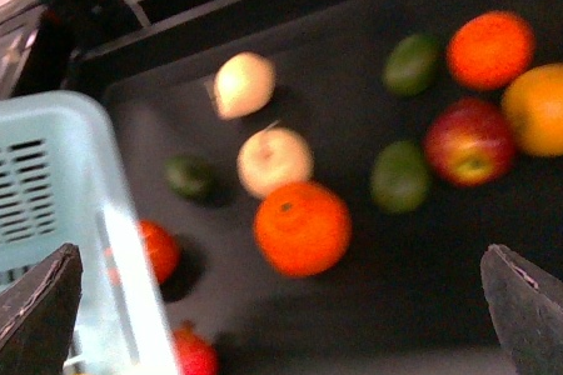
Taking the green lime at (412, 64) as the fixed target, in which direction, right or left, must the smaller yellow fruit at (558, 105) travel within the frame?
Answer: left
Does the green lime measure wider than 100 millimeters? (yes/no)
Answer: No.
